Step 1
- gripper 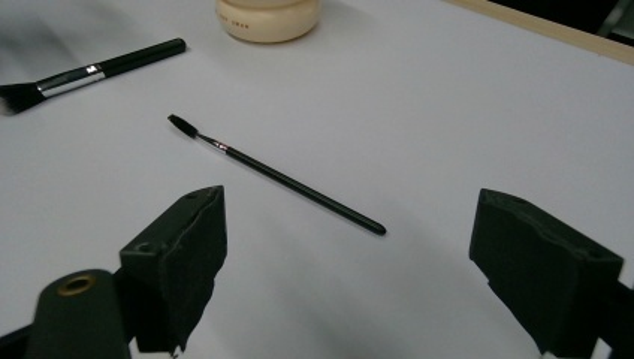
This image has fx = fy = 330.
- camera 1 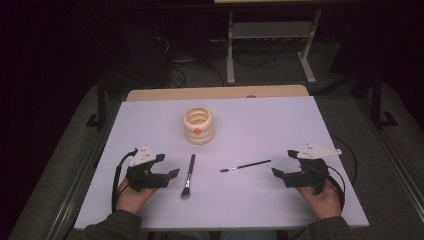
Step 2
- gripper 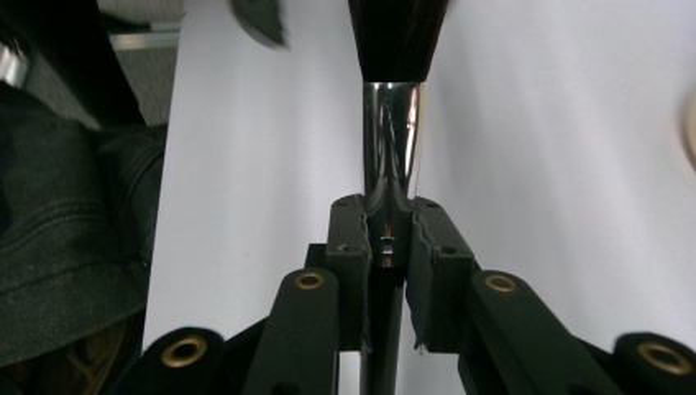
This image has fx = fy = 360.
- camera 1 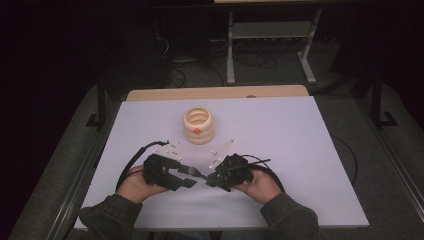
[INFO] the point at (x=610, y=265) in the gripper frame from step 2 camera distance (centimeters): 16.4
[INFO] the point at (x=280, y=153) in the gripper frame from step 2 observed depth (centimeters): 19.2
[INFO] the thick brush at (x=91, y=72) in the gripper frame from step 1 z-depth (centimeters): 27.3
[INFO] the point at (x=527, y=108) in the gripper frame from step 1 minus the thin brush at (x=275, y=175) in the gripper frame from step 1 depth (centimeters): 4.2
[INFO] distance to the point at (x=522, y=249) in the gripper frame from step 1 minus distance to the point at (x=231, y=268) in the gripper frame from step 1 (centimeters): -9.3
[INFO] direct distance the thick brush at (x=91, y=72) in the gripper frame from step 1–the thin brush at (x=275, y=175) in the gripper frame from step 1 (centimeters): 19.8
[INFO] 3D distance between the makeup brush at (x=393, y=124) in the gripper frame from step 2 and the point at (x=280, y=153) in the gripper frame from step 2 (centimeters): 12.0
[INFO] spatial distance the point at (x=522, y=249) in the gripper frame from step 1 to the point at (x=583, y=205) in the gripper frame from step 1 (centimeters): 15.8
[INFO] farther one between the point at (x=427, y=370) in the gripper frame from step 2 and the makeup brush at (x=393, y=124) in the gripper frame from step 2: point at (x=427, y=370) in the gripper frame from step 2
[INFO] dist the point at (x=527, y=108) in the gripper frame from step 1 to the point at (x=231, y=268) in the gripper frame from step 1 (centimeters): 24.3
